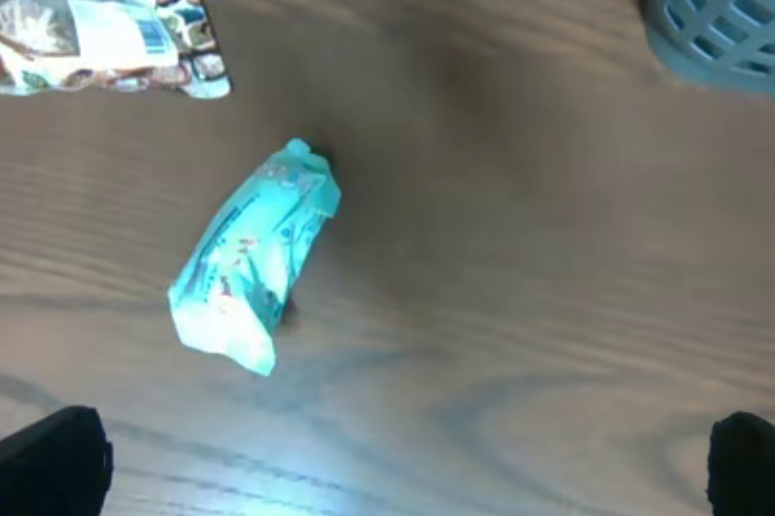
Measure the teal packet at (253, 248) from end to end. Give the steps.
True size ≈ 12.3 cm
Edges: (212, 351), (296, 141)
Size in pixels = sqrt((296 - 212)^2 + (351 - 141)^2) = 226 px
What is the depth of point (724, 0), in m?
0.297
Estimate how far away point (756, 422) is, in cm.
8.6
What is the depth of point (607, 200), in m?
0.370
